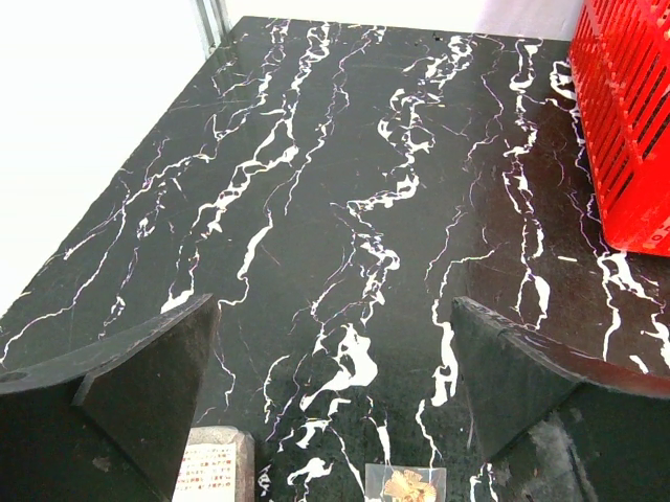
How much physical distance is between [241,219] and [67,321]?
0.135m

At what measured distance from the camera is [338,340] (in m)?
0.250

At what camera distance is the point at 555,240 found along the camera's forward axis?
11.31 inches

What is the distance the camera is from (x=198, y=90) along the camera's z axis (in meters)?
0.418

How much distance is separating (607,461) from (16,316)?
33.0cm

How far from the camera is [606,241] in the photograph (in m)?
0.270

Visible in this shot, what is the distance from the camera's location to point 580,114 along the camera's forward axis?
1.147ft

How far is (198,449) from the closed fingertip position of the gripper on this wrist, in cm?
10.4

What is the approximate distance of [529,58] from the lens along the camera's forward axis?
42.7cm

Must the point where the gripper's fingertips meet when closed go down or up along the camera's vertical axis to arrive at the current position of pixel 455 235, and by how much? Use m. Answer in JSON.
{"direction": "up", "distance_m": 0.033}

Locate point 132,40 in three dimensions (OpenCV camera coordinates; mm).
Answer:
(-191, -201, 377)

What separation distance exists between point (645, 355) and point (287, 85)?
1.228ft

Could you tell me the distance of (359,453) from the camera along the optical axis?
0.212 m

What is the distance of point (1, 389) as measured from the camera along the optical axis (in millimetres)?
63

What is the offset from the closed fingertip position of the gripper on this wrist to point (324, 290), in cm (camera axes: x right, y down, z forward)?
(-0.6, 0.4, 12.2)

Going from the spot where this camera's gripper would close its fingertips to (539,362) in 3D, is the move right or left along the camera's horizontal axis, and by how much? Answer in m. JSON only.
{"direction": "right", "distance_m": 0.045}

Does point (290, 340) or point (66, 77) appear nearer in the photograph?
point (290, 340)

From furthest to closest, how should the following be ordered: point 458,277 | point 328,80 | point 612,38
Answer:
point 328,80, point 612,38, point 458,277

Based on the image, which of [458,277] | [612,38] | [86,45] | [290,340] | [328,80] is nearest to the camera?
[290,340]

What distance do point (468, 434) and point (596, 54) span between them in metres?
0.318

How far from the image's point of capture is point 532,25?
1.464 feet

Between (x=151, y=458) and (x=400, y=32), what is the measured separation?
0.497 m

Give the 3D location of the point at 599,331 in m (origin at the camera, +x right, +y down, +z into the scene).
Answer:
(0.160, 0.046, 0.246)

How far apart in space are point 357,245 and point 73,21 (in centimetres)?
28.6

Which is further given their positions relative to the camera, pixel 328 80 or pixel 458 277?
pixel 328 80

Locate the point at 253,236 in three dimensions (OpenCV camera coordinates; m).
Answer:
(-0.061, -0.013, 0.301)
